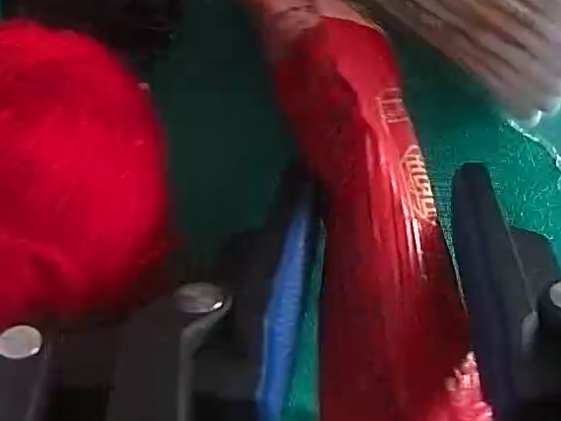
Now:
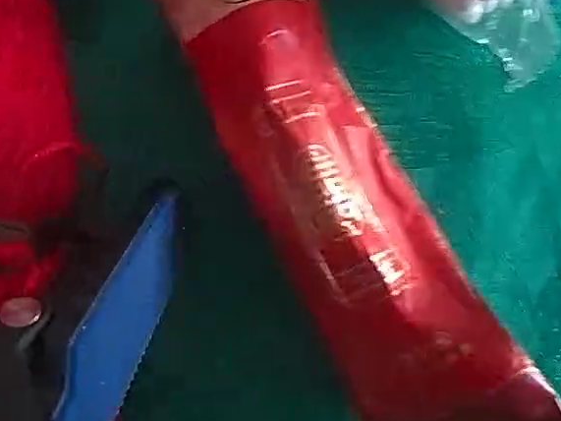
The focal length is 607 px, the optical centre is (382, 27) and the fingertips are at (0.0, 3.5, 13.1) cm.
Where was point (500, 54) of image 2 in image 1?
[552, 152]
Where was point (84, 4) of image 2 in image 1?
[156, 93]
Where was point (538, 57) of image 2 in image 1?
out of view
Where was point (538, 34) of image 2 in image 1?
out of view
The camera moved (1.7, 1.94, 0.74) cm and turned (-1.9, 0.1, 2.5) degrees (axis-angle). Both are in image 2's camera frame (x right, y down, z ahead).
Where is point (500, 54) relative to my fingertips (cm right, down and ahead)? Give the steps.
Match in image 1: (552, 152)
Lens distortion: too large to triangulate
Depth by eye ≈ 14.7 cm
Right of the camera = (x - centre x) × depth / focal length = (500 - 382) × 14.7 / 607 = 2.9 cm
Down from the camera = (y - centre y) × depth / focal length = (54 - 27) × 14.7 / 607 = 0.7 cm
From the fingertips = (right, down, depth) - fingertips = (2.9, 0.7, 14.7) - (0.0, 3.5, 13.1) = (2.9, -2.8, 1.6) cm
Between the fingers? no
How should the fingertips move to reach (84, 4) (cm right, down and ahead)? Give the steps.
Match in image 1: (156, 93)
Lens distortion: too large to triangulate
Depth by eye ≈ 14.0 cm
Right of the camera ≈ -7.5 cm
Down from the camera ≈ -0.6 cm
From the fingertips = (right, down, depth) - fingertips = (-7.5, -0.6, 14.0) - (0.0, 3.5, 13.1) = (-7.5, -4.1, 0.9) cm
Between the fingers? no
